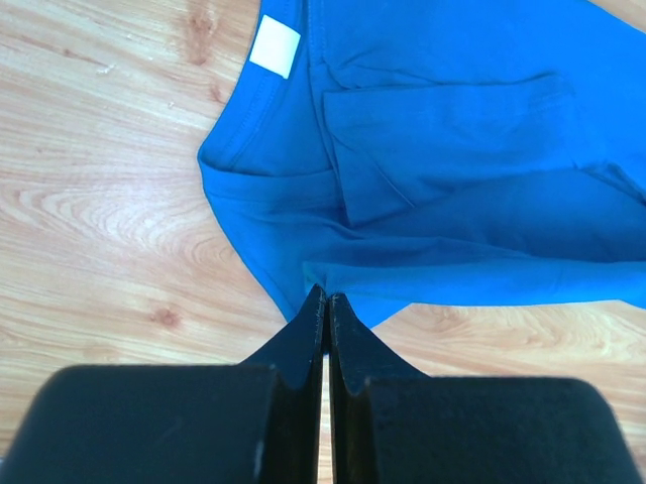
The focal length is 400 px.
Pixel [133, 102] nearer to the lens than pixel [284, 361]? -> no
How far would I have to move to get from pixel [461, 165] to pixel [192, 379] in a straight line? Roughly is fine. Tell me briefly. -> roughly 25 centimeters
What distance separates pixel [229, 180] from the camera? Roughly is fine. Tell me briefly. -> 23 centimeters or so.
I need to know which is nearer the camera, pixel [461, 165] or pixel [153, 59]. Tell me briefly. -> Going with pixel [153, 59].
